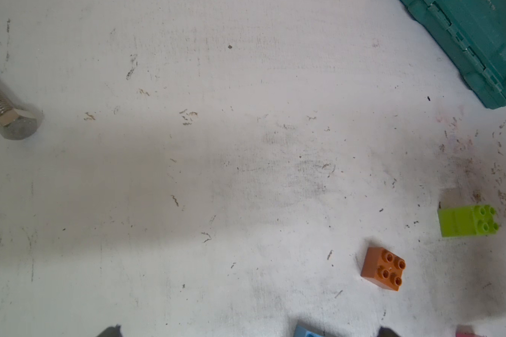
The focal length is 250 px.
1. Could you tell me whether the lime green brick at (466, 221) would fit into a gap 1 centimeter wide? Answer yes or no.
no
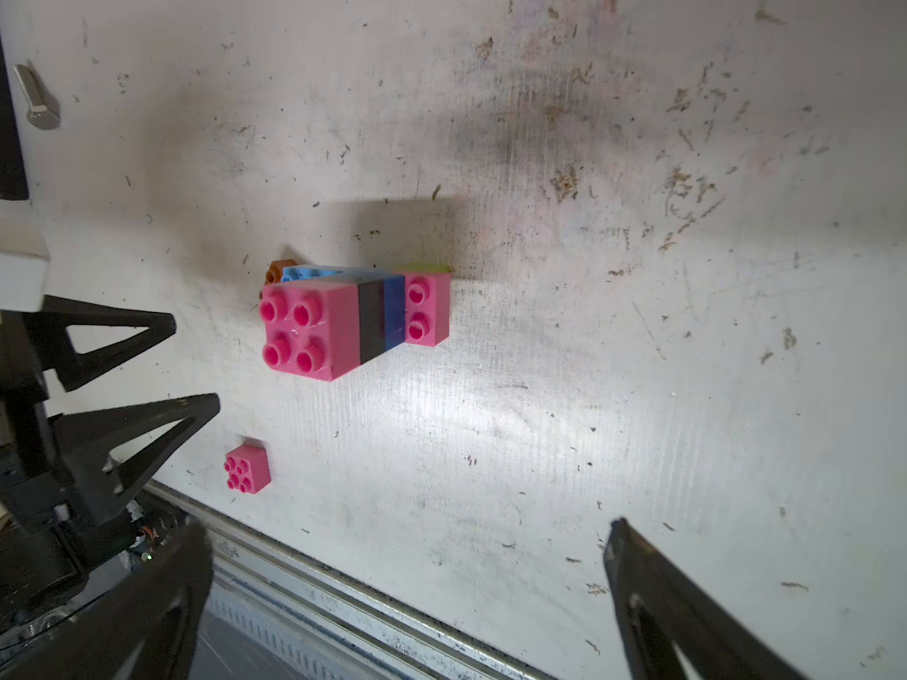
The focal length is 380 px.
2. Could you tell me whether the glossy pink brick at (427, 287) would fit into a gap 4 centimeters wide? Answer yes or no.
yes
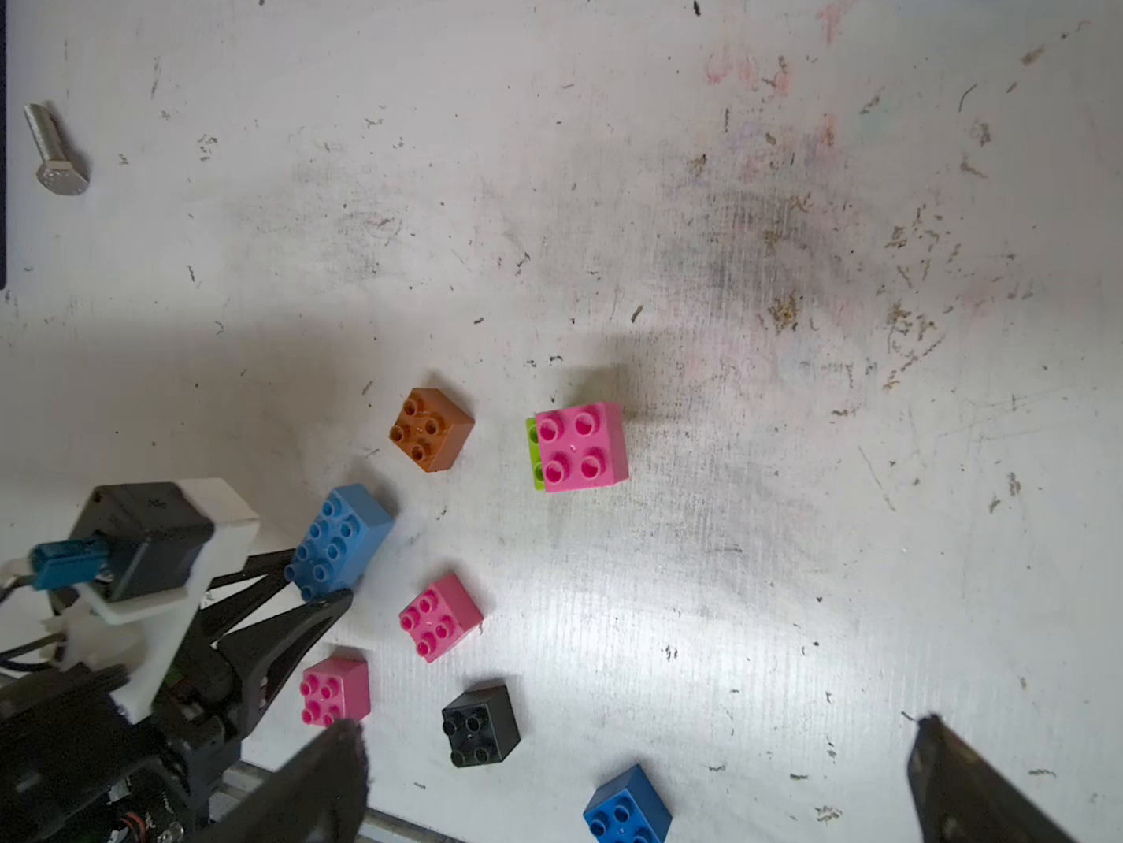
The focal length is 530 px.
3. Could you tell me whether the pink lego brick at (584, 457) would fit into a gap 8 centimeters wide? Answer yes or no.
yes
